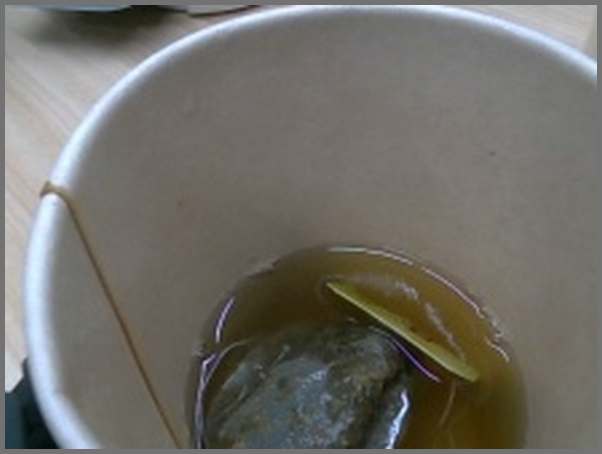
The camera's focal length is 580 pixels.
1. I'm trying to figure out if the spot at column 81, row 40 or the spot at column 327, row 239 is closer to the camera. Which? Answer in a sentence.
Weighing the spot at column 81, row 40 against the spot at column 327, row 239 for camera distance, the nearer is the spot at column 327, row 239.
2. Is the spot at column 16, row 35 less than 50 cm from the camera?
yes
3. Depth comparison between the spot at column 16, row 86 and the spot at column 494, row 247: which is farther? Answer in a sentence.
Comparing how far the spot at column 16, row 86 and the spot at column 494, row 247 are from the camera, the farther is the spot at column 16, row 86.
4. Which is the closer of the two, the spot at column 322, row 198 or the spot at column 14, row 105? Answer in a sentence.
Between the spot at column 322, row 198 and the spot at column 14, row 105, the one closer to the camera is the spot at column 322, row 198.
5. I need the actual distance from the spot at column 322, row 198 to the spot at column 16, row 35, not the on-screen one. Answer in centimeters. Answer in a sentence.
The 3D distance between the spot at column 322, row 198 and the spot at column 16, row 35 comes to 19.5 cm.
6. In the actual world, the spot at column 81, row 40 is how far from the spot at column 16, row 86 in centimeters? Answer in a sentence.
The distance from the spot at column 81, row 40 to the spot at column 16, row 86 is 3.6 cm.
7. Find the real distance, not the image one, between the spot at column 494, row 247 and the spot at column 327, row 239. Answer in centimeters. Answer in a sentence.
The distance from the spot at column 494, row 247 to the spot at column 327, row 239 is 3.9 cm.
